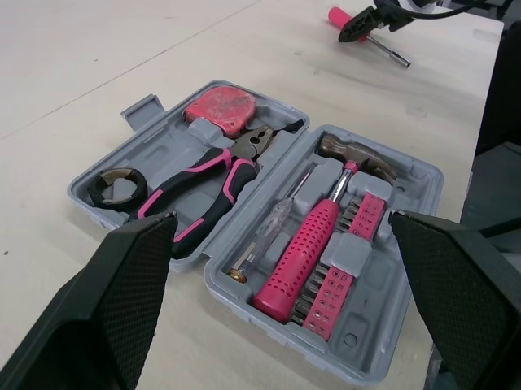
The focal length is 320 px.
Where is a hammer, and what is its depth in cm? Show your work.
Location: (366, 158)
Edges: (320, 141), (395, 172)
Size in pixels = sqrt((395 - 320)^2 + (172 - 141)^2) = 81 px
Actual size: about 7.3 cm
Distance = focal length * actual size / size in pixels = 320 * 7.3 / 81 = 28.8 cm
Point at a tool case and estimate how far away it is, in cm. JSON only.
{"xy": [167, 144], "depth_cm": 28.7}
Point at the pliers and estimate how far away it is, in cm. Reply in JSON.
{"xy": [238, 158], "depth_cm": 27.5}
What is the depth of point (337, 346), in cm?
18.6
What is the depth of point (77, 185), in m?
0.24
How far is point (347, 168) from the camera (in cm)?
27.9
